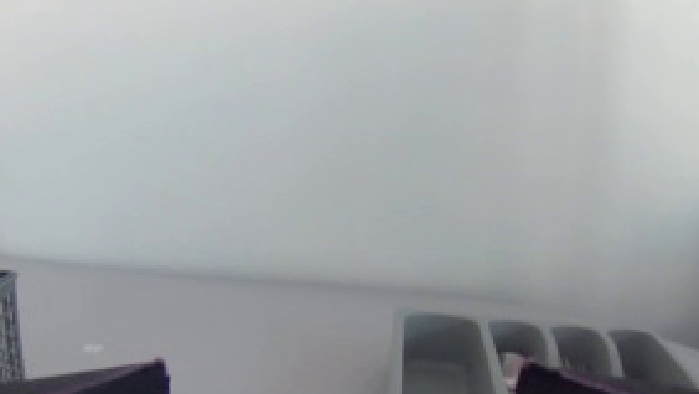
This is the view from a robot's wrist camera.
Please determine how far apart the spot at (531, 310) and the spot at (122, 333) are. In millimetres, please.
539
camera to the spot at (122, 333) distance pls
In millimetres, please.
567
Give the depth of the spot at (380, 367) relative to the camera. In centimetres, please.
55.1
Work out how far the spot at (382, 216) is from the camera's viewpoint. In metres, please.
0.799
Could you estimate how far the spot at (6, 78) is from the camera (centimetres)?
75.1
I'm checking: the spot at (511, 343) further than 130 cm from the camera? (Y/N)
N
